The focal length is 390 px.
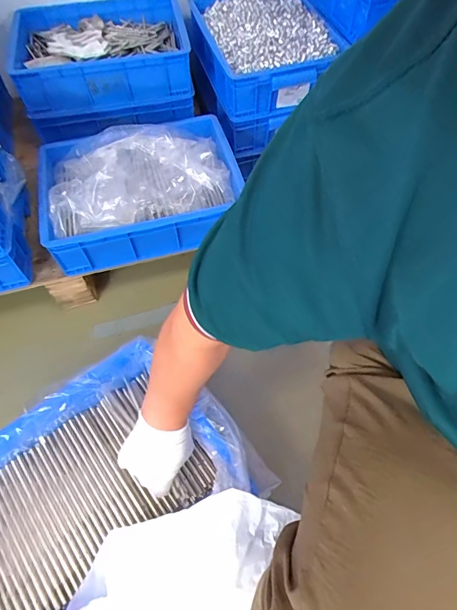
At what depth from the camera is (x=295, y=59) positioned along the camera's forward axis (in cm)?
90.3

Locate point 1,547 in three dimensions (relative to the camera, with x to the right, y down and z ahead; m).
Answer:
(-0.318, 0.340, 0.544)

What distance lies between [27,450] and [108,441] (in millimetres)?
123

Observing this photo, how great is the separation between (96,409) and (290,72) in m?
0.835

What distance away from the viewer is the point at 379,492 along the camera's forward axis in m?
0.292

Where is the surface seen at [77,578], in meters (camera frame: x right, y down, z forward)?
(-0.205, 0.371, 0.526)

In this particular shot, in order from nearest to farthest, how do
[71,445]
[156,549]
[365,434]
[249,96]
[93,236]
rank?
[365,434]
[156,549]
[71,445]
[93,236]
[249,96]

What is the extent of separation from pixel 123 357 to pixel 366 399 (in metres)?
0.392

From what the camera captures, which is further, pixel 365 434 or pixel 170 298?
pixel 170 298

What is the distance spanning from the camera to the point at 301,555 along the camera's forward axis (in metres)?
0.289

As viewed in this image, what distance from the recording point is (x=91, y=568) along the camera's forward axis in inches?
20.37

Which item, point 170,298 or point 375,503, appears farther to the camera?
point 170,298

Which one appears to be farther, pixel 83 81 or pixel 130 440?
pixel 83 81

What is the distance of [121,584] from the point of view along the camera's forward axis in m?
0.461

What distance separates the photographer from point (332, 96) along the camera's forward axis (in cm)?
18.7

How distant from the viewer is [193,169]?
2.525 feet

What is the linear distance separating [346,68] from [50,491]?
0.650 m

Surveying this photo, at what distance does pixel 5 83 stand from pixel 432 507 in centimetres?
116.1

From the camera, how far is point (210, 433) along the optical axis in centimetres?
54.7

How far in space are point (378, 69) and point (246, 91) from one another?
82.1cm

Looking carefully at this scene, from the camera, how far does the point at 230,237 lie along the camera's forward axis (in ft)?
0.939

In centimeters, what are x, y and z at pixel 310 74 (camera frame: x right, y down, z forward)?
(19.2, -54.3, 91.3)

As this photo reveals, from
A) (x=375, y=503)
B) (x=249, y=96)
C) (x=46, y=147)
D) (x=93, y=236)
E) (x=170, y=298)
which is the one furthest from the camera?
(x=170, y=298)
